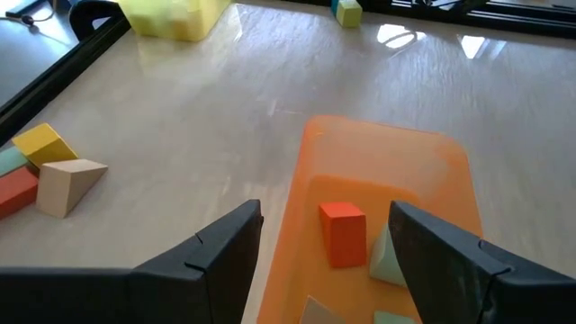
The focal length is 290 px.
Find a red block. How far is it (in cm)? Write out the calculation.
Pixel: (19, 183)
Endpoints: (18, 168), (18, 210)
Span in pixels = 210 - 168 = 42 px
Real span ≈ 3.7 cm
Distance = focal length × real span / span in pixels = 290 × 3.7 / 42 = 25.5 cm
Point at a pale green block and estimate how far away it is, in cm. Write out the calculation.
Pixel: (348, 13)
Endpoints: (337, 13), (361, 13)
Span in pixels = 361 - 337 = 24 px
Real span ≈ 3.8 cm
Distance = focal length × real span / span in pixels = 290 × 3.8 / 24 = 45.9 cm
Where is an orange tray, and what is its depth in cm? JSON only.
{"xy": [371, 165], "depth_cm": 29.6}
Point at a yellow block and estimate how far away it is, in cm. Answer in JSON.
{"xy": [40, 144], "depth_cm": 25.7}
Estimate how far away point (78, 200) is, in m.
0.257
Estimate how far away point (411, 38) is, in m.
0.454
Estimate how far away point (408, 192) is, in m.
0.278
